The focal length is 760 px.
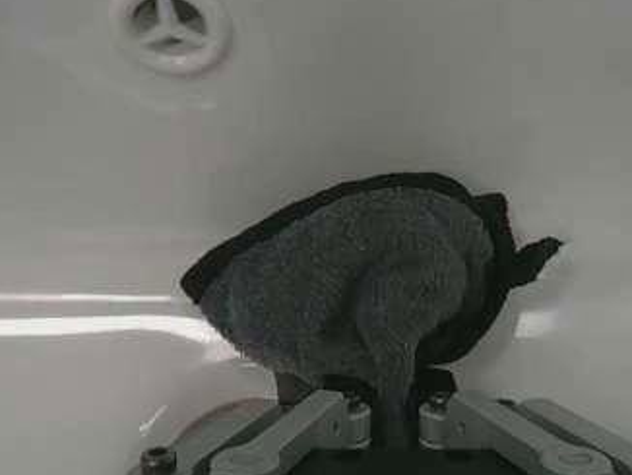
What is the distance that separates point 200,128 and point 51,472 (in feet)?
0.39

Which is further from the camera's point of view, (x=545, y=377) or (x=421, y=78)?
(x=545, y=377)

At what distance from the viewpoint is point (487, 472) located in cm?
13.0

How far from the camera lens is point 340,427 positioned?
15.2cm

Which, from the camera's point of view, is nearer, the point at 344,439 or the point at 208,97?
the point at 344,439

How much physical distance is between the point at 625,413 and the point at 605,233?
51mm

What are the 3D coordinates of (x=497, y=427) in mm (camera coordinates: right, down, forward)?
(33, 35, 139)

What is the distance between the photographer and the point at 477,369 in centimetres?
22.4

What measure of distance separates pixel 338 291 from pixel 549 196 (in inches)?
2.76

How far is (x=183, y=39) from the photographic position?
183 mm

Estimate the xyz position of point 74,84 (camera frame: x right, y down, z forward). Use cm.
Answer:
(-6.2, -3.9, 19.4)

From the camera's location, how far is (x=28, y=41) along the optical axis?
186 millimetres

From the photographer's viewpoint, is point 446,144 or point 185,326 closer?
point 446,144

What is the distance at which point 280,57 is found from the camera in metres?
0.18

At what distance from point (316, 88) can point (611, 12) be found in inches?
2.82

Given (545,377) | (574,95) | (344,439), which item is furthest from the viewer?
(545,377)

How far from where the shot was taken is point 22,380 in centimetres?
24.2

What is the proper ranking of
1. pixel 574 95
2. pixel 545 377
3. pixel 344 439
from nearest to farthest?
pixel 344 439
pixel 574 95
pixel 545 377

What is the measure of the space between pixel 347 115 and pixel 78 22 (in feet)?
0.23

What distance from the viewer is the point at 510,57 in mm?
177

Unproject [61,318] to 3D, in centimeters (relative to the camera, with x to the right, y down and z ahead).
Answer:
(-8.0, 2.6, 24.2)

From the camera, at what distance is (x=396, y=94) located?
18.8 cm

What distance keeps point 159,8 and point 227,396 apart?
0.12 metres
